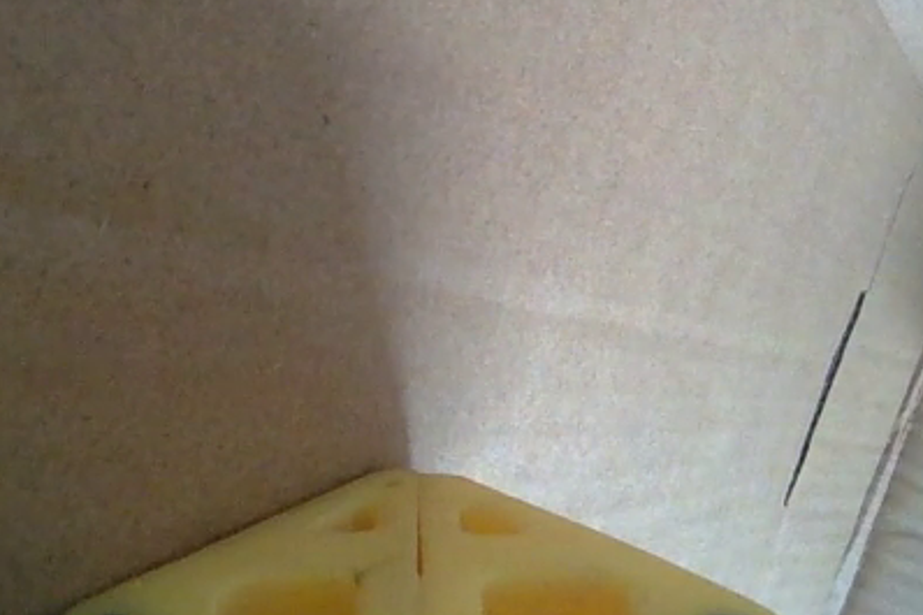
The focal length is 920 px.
the slit at [842, 344] is the destination; in depth from the camera, the cardboard at [244, 66] goes farther
The gripper is, relative to the cardboard at [244, 66] in this image, on the right.
For horizontal centring in the image, the slit at [842, 344] has to move to the left.
In image terms, the vertical direction the slit at [842, 344] must move to reach the cardboard at [244, 66] is up.
